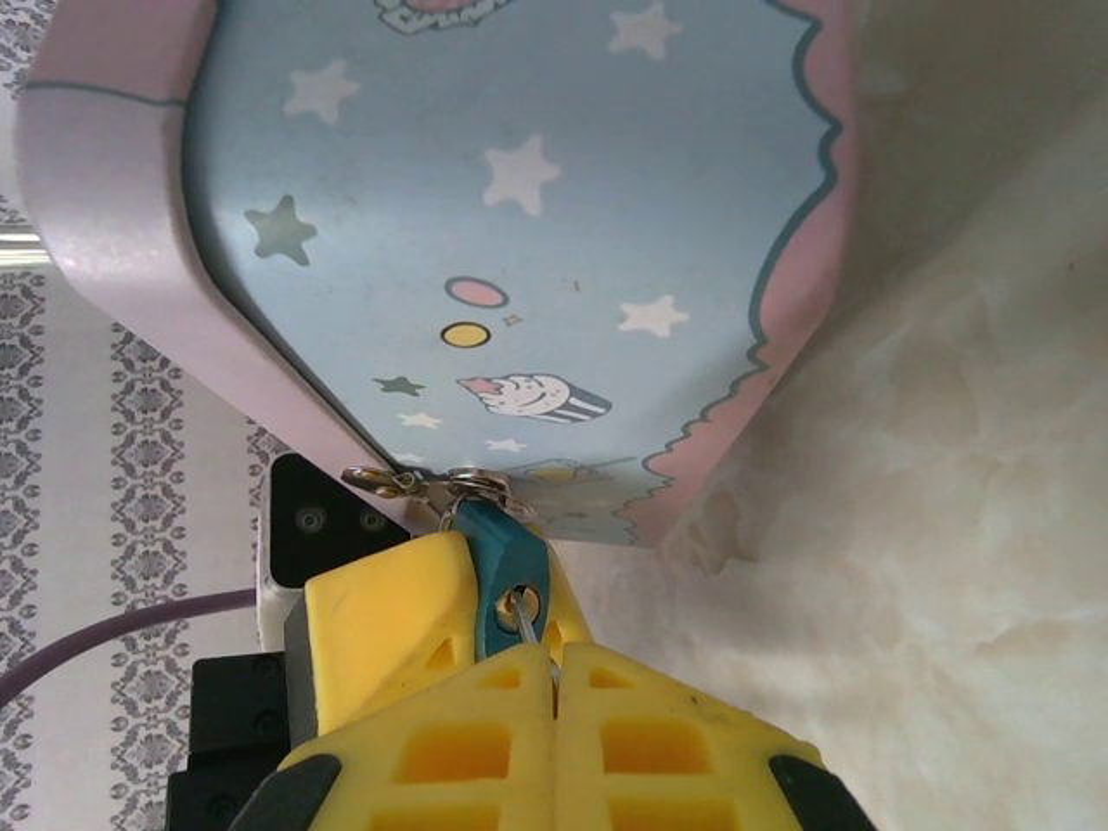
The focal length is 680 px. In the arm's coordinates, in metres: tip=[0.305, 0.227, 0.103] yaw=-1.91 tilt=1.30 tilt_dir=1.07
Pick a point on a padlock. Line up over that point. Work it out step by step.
Padlock: at (506, 566)
Where the gripper would land: (1071, 581)
Gap right in the image ≈ -0.023 m
Gap up in the image ≈ 0.006 m
Image right, in the arm's axes = (cos(yaw), sin(yaw)) = (cos(-1.91), sin(-1.91)) = (-0.333, -0.943)
Image up, in the arm's axes = (-sin(yaw), cos(yaw)) = (0.943, -0.333)
Move = gap right × image right + gap up × image up = -0.023 × (-0.333, -0.943) + 0.006 × (0.943, -0.333) = (0.013, 0.020) m
New position = tip + move = (0.305, 0.227) + (0.013, 0.020) = (0.318, 0.247) m
Distance to move = √(0.013² + 0.020²) = 0.024 m
Lined up before the move (within 0.02 m)? 0.024 ≥ 0.02, so no
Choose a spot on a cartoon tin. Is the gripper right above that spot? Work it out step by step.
Cartoon tin: at (554, 225)
Where the gripper would land: (1071, 581)
Gap right in the image ≈ 0.016 m (measured parallel to the ground, though from here the point appears left of the landing spot)
Gap up in the image ≈ 0.060 m
Image right, in the arm's axes = (cos(yaw), sin(yaw)) = (cos(-1.91), sin(-1.91)) = (-0.333, -0.943)
Image up, in the arm's axes = (-sin(yaw), cos(yaw)) = (0.943, -0.333)
Move = gap right × image right + gap up × image up = 0.016 × (-0.333, -0.943) + 0.060 × (0.943, -0.333) = (0.051, -0.035) m
New position = tip + move = (0.305, 0.227) + (0.051, -0.035) = (0.356, 0.192) m
Distance to move = √(0.051² + (-0.035)²) = 0.062 m
Lined up (within 0.02 m)? 0.062 ≥ 0.02, so no
